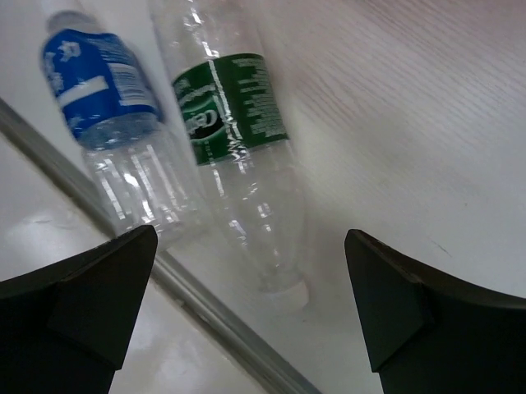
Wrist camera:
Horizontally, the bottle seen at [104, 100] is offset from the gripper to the left.
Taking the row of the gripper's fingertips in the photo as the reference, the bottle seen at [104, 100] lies above it.
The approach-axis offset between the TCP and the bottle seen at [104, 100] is 4.2 inches.
